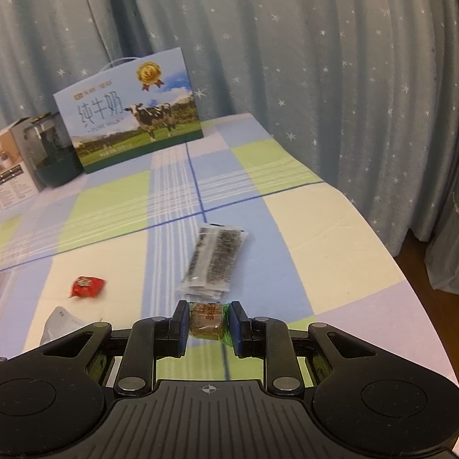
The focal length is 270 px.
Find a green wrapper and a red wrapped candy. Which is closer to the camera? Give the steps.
Green wrapper: pixel (205, 314), depth ≈ 13.0 cm
Red wrapped candy: pixel (88, 286), depth ≈ 26.0 cm
Depths: 13.0 < 26.0
Closer to the camera: green wrapper
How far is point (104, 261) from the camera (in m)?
0.302
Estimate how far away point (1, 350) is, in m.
0.226
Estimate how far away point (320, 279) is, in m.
0.220
